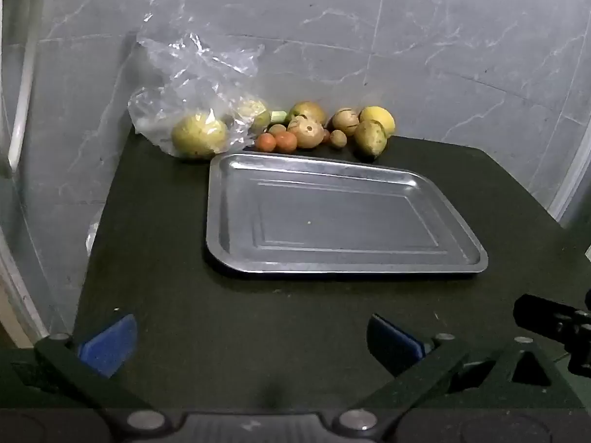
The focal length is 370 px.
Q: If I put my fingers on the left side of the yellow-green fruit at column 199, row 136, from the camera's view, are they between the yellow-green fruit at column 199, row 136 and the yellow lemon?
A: No
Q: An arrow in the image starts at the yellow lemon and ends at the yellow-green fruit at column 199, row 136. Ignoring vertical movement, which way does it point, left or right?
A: Left
